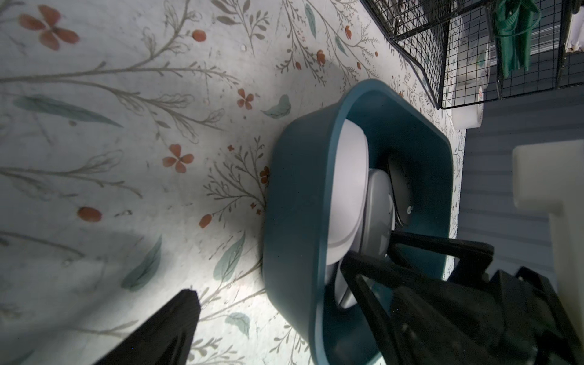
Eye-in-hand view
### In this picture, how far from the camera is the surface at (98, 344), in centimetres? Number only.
9.3

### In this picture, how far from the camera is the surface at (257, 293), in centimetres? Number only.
14.8

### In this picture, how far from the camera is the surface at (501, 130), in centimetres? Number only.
59.1

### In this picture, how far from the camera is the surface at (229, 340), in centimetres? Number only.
13.6

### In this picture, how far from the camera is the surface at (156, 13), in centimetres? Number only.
10.0

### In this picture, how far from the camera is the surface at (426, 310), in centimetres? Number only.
7.7

